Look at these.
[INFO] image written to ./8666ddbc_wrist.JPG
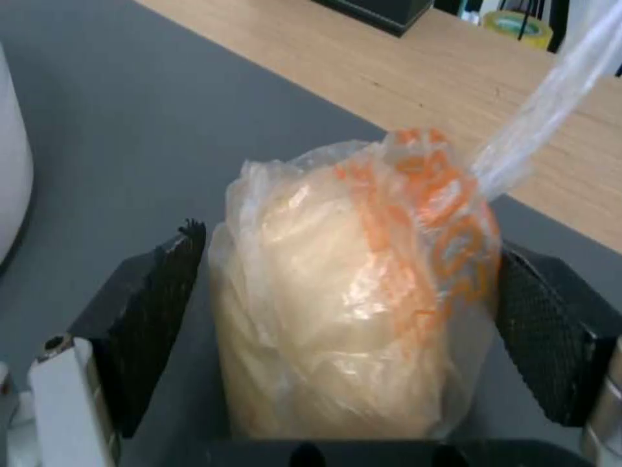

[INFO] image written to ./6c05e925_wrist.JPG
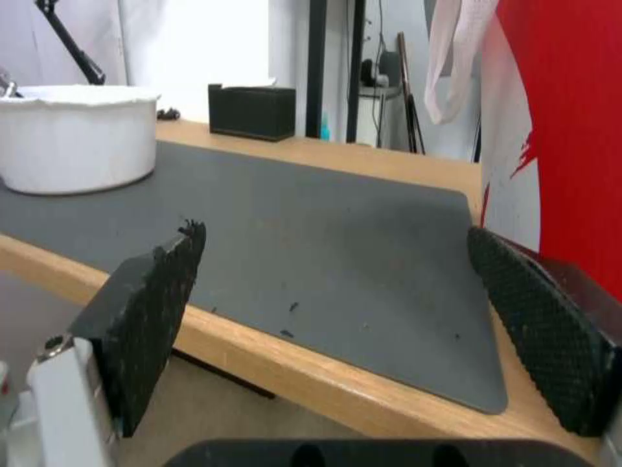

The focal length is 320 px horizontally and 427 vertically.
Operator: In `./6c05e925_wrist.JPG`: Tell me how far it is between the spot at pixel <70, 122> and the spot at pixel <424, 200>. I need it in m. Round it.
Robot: 0.51 m
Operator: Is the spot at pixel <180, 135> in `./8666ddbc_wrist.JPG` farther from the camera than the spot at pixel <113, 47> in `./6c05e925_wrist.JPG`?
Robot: no
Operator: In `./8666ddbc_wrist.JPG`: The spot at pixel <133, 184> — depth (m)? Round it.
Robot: 0.16 m
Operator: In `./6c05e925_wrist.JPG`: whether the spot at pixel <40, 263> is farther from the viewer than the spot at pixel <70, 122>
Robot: no
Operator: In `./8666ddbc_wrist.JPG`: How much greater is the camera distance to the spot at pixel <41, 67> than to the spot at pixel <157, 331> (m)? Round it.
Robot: 0.11 m
